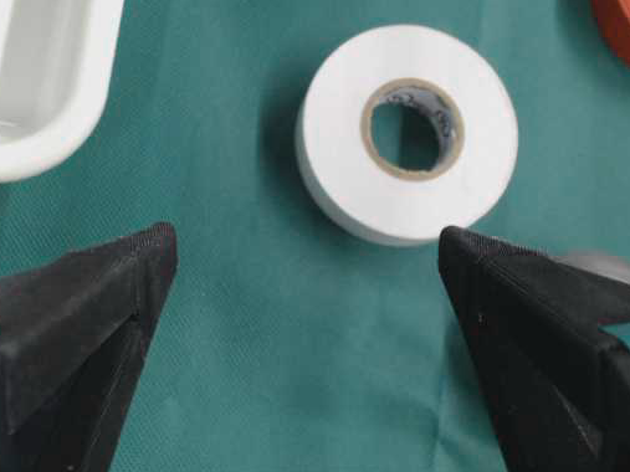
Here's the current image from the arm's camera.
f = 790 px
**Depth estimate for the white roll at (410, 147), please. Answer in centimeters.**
28.7 centimeters.

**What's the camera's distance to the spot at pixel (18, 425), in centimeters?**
9.8 centimeters.

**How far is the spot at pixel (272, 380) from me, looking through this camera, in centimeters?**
26.3 centimeters.

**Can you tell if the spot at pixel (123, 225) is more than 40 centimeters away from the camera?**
No.

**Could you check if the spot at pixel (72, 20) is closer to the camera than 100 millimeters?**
No.

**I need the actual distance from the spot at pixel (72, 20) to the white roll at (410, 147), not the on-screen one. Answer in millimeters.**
124 millimeters.

